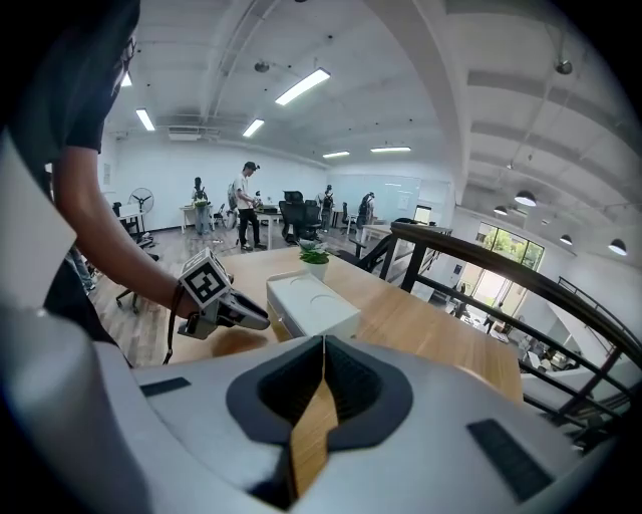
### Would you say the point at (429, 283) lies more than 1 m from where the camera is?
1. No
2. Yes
1.

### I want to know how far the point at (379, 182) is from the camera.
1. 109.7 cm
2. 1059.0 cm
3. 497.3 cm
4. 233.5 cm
3.

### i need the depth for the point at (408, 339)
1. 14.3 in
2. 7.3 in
1.

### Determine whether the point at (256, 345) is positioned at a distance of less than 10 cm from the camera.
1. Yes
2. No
2.

